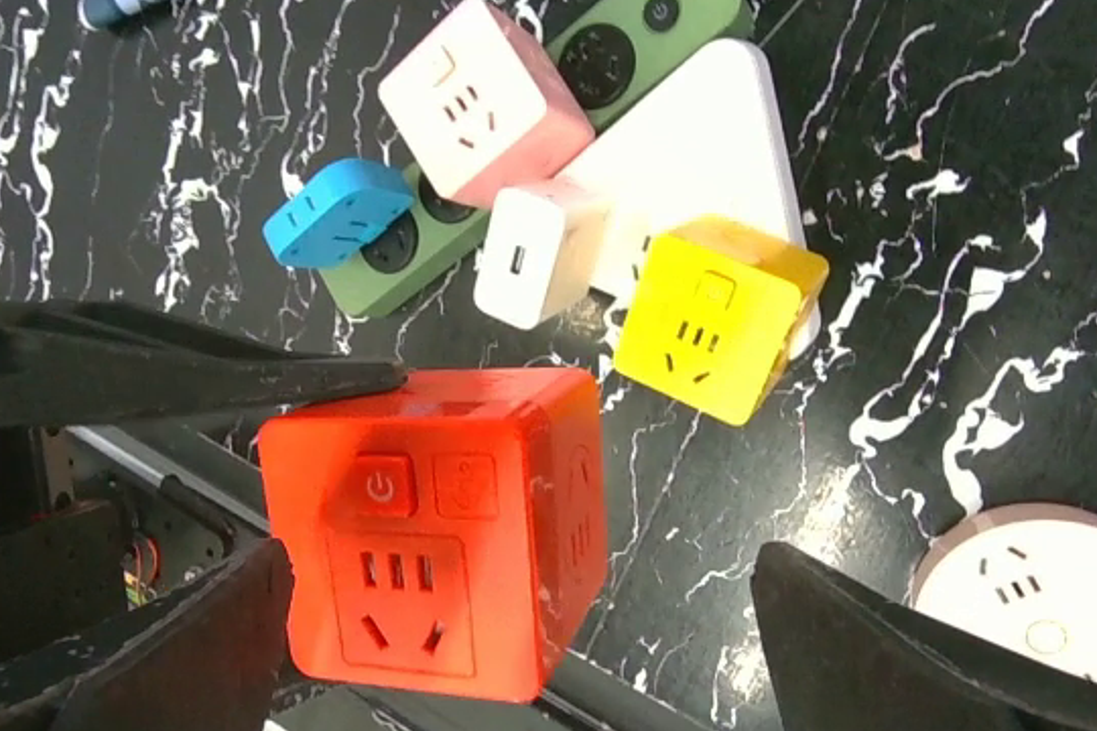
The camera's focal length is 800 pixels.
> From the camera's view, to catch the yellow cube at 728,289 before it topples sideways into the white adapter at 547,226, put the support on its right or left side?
left
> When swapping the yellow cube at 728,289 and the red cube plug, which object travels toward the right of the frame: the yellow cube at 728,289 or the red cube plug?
the red cube plug
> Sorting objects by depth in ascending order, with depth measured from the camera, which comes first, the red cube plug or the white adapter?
the red cube plug
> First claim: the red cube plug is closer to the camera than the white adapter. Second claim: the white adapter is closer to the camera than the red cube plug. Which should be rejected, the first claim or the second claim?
the second claim
